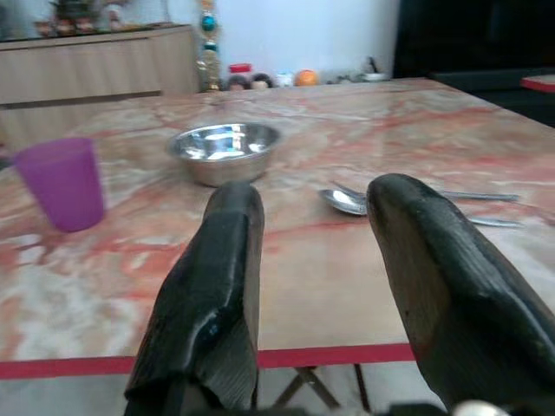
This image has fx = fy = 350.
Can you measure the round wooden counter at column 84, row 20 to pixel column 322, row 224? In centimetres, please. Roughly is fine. I can't tell, because I don't see any round wooden counter.
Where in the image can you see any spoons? column 347, row 201
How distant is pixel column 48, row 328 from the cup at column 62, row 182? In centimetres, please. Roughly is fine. 14 cm
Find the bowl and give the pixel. column 225, row 149
